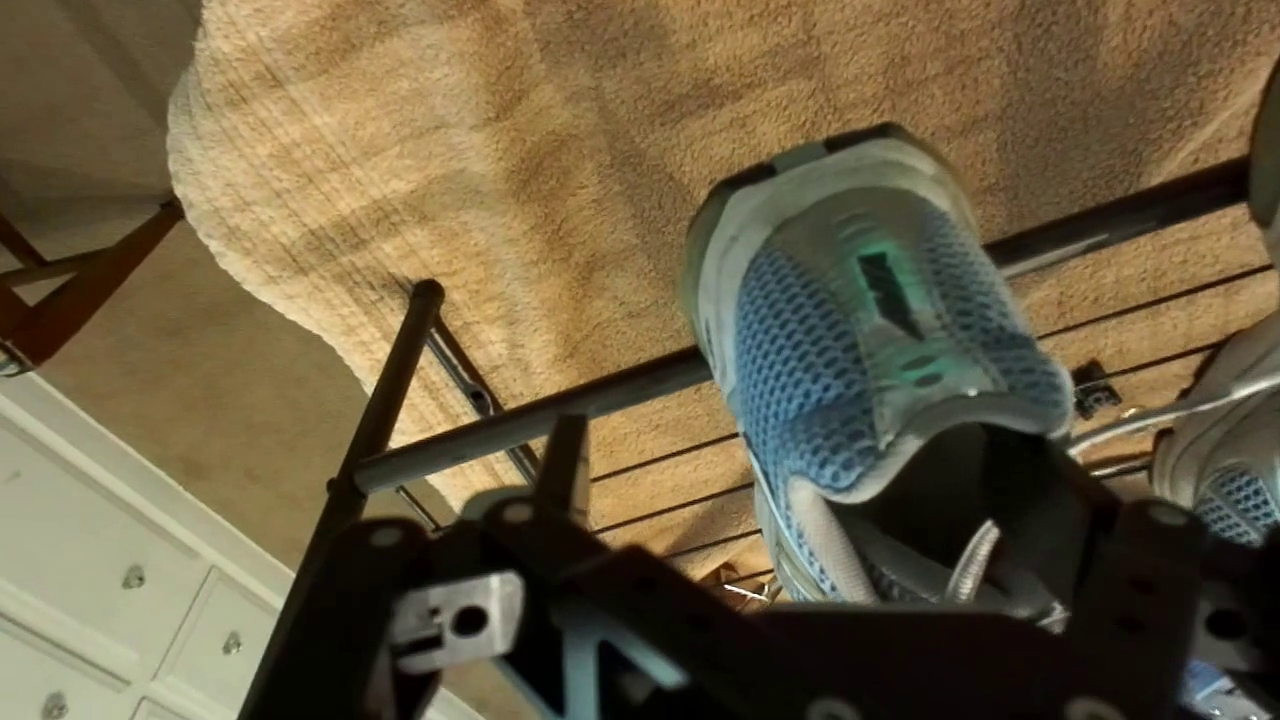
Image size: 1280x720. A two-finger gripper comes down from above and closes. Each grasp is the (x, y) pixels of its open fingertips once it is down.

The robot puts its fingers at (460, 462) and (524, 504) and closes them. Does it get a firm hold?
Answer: No

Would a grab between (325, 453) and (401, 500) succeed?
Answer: Yes

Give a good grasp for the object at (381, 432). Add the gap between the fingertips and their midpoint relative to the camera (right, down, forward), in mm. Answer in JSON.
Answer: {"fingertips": [[328, 422], [406, 516]], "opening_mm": 57, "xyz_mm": [-111, 44, 296]}

